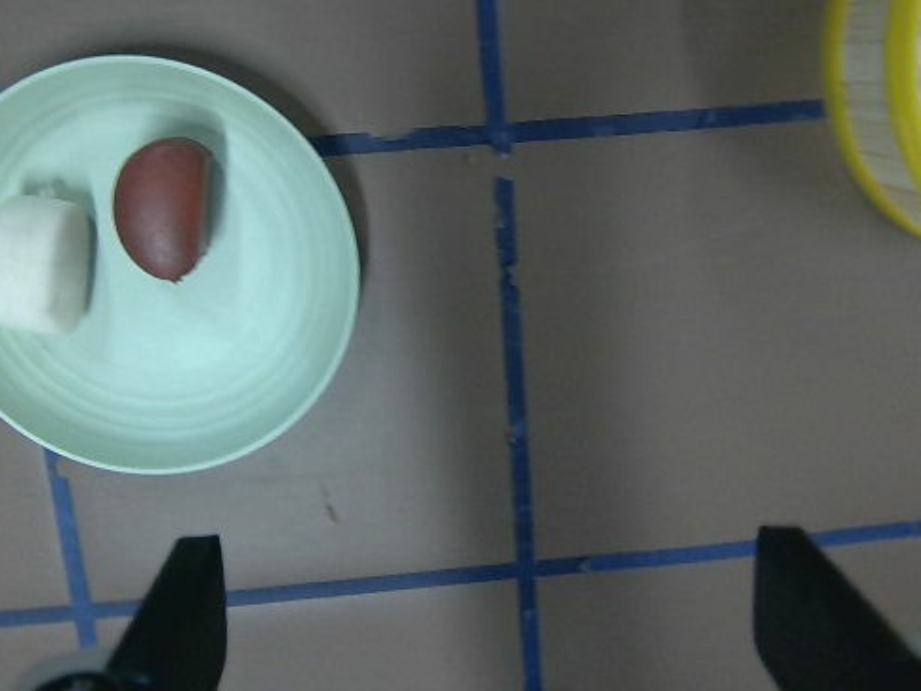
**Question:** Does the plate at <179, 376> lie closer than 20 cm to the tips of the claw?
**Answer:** no

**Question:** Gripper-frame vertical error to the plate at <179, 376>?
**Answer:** down: 4.2 cm

